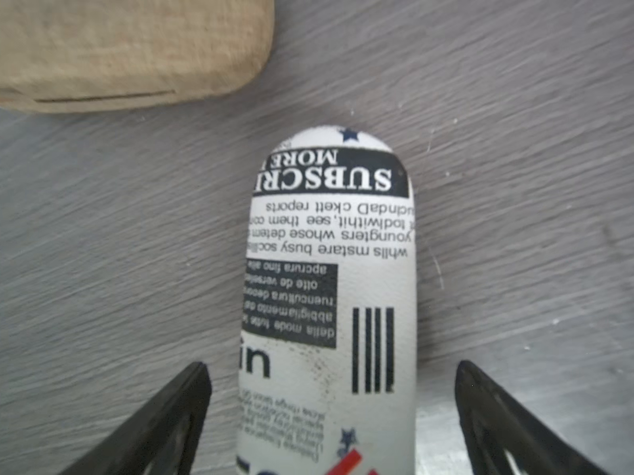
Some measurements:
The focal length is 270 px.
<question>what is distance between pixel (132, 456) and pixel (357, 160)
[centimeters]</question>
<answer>9.1</answer>
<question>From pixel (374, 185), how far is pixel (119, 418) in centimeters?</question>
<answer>15.9</answer>
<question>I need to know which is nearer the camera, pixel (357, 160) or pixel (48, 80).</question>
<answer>pixel (357, 160)</answer>
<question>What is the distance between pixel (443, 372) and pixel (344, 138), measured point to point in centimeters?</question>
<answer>9.2</answer>
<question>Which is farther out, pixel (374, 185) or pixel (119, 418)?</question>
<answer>pixel (119, 418)</answer>
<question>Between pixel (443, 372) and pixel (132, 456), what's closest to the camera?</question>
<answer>pixel (132, 456)</answer>
